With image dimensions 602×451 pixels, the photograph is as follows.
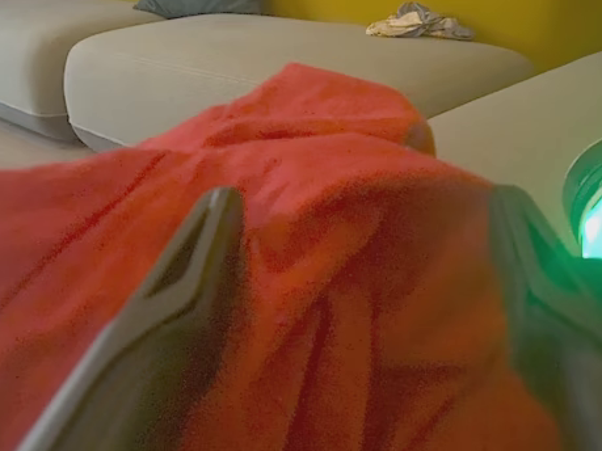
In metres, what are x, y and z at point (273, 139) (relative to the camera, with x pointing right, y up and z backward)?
(-0.006, 0.018, -0.135)

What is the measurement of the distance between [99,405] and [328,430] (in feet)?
0.150

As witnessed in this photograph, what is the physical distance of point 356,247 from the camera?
109mm

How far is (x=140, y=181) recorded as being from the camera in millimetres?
127

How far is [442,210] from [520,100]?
86.0cm

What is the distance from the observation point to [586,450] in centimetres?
7.0

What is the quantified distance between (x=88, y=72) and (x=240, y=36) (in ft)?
1.391

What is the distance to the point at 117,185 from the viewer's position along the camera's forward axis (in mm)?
126

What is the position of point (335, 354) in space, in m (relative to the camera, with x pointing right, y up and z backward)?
(0.006, -0.021, -0.110)

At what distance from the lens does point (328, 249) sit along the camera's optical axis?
107 mm

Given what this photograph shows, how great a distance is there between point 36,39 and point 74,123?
265mm

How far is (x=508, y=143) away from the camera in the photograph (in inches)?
28.66

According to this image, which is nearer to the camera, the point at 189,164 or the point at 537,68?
the point at 189,164

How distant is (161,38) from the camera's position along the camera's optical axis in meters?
1.533

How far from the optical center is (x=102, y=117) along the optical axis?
1637 millimetres

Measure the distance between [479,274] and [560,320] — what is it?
37mm

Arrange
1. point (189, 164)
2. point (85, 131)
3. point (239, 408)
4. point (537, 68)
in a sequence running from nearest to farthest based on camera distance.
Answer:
point (239, 408) → point (189, 164) → point (537, 68) → point (85, 131)

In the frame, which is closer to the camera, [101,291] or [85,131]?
[101,291]

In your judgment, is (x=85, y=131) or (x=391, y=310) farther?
(x=85, y=131)

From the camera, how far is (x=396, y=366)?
11.8cm

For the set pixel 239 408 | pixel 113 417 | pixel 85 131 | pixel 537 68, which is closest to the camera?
pixel 113 417

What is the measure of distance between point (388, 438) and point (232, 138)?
6.6 cm

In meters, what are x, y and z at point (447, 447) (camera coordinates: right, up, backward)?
(0.026, -0.040, -0.120)
